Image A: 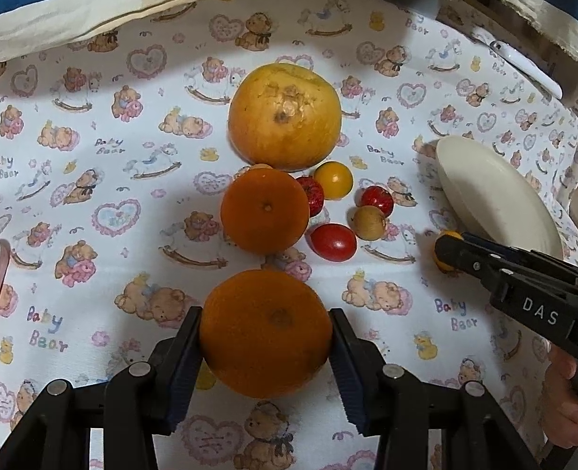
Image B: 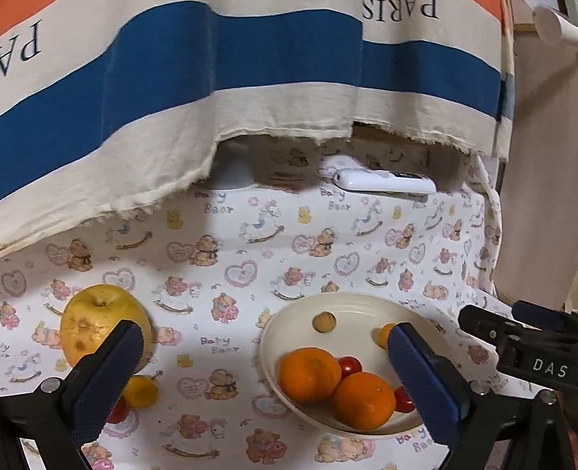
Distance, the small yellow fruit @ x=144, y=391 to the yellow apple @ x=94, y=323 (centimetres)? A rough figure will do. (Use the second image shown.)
7 cm
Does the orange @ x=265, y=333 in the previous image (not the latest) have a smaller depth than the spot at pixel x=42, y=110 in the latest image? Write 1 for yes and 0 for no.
1
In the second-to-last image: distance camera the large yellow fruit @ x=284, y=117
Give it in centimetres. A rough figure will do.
18 cm
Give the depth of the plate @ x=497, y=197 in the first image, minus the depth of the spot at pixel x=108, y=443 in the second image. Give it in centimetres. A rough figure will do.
13 cm
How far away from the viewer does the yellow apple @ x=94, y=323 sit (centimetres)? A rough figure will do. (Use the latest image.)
18 cm
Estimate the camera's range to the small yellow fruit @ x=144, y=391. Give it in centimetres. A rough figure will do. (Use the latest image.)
19 cm
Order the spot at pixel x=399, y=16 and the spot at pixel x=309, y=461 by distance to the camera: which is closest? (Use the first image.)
the spot at pixel x=309, y=461
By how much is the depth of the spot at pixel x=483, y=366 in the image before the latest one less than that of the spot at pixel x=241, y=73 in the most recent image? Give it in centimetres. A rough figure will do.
6 cm
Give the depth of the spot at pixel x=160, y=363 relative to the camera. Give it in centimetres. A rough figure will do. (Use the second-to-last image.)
7 cm
